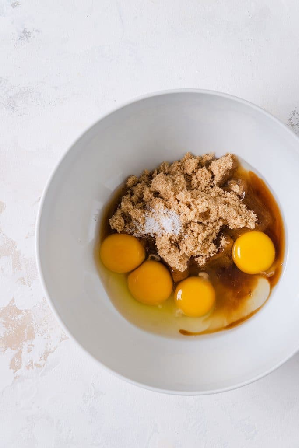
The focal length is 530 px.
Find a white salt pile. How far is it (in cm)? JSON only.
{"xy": [159, 223], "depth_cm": 41.6}
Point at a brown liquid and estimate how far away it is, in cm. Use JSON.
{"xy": [223, 260], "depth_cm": 44.6}
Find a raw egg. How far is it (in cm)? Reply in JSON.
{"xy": [150, 283], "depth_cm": 43.8}
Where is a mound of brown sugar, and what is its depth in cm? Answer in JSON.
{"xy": [184, 208], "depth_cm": 40.7}
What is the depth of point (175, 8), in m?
0.43
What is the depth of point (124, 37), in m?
0.43
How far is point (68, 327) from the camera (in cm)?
39.2
